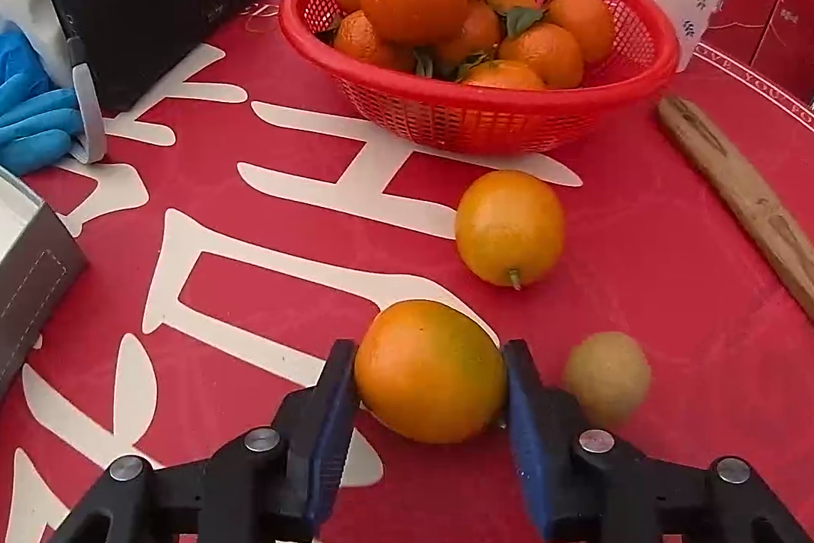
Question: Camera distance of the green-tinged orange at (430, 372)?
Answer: Roughly 10 cm.

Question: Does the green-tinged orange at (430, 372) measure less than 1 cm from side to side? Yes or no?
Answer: No.

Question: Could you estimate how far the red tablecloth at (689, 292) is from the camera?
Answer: Roughly 15 cm.

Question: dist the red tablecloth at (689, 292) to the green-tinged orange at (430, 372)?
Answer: Roughly 10 cm.

